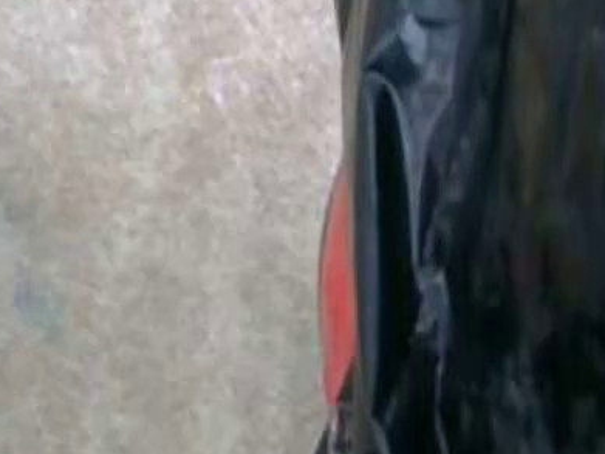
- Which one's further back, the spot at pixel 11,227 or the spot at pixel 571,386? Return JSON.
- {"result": "spot at pixel 11,227"}
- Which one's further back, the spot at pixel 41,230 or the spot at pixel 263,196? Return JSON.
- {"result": "spot at pixel 263,196"}
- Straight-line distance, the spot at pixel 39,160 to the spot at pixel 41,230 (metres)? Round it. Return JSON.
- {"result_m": 0.03}
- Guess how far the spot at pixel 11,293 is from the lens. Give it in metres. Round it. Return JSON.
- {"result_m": 0.44}
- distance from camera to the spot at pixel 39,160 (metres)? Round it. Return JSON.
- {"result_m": 0.47}
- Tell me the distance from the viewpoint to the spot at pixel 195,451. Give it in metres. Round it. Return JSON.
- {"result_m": 0.46}
